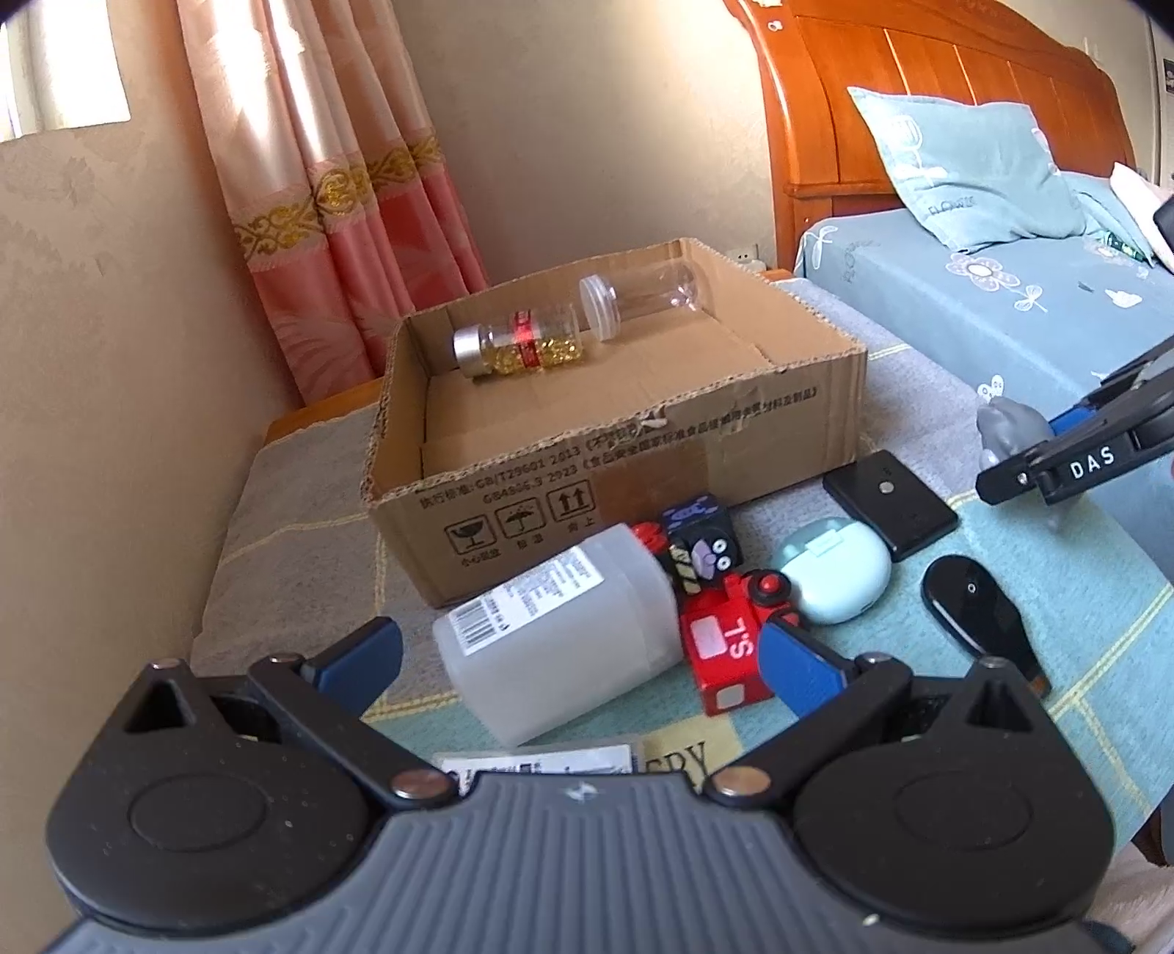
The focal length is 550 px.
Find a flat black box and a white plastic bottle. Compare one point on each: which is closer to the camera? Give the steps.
Flat black box: pixel (892, 503), depth ≈ 25.2 cm
White plastic bottle: pixel (558, 632), depth ≈ 18.2 cm
Compare the depths: 18.2 < 25.2
Answer: white plastic bottle
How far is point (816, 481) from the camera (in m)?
0.286
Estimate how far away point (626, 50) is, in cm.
83.9
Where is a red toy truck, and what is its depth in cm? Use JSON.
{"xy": [727, 646], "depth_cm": 19.7}
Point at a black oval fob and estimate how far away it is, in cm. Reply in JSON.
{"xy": [969, 610], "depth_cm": 19.3}
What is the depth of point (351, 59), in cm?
46.7
